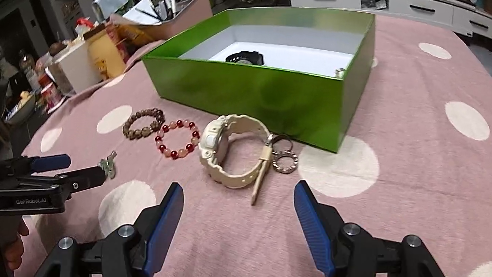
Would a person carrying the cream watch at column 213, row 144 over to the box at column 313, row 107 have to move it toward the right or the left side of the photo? right
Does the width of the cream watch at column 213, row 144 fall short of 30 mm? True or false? false
